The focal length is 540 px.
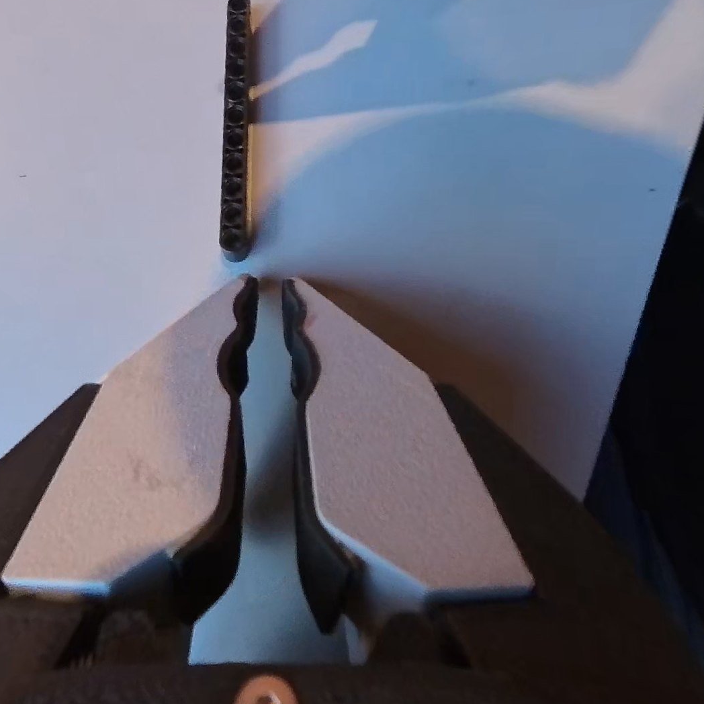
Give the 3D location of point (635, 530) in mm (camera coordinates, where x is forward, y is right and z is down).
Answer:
(234, 107, 69)

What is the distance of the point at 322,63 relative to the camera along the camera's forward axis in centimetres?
16.9

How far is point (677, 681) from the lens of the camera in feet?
0.206

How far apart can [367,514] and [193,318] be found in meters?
0.057

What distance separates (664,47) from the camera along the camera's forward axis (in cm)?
17.8

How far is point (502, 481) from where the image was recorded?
0.082 metres

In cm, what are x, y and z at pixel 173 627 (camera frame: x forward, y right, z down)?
(7.1, -2.4, 3.7)

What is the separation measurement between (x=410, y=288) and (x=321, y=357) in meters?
0.062

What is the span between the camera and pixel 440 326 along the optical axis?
155 millimetres

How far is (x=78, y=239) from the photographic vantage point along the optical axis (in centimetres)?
15.1

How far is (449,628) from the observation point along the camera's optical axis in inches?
2.52

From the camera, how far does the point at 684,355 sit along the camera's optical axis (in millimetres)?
198

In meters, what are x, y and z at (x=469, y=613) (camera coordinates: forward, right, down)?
(0.066, 0.013, 0.030)

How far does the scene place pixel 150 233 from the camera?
15.3cm
